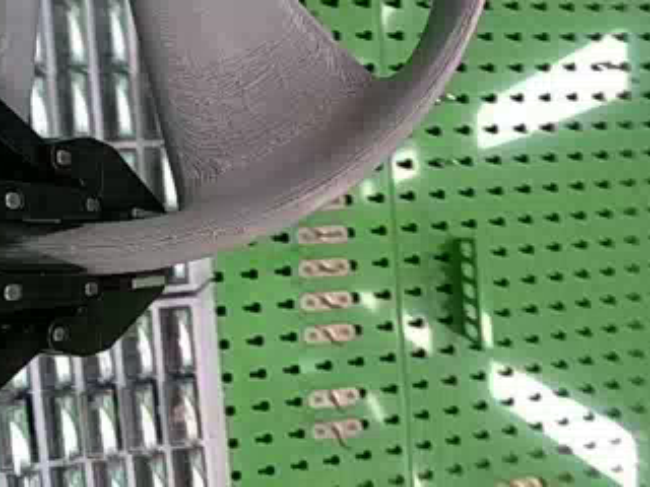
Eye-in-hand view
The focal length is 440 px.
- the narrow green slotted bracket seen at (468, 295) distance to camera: 0.643 meters
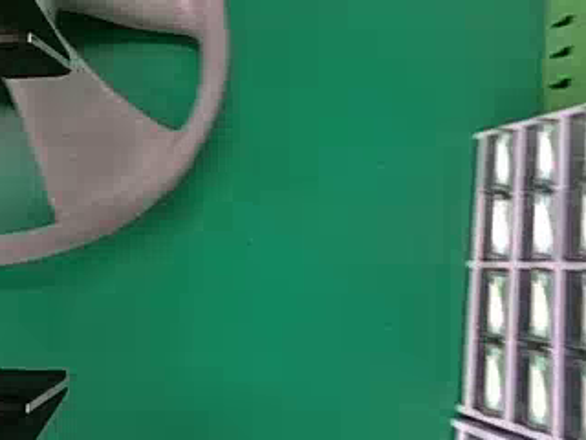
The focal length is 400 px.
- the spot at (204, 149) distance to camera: 0.299 meters
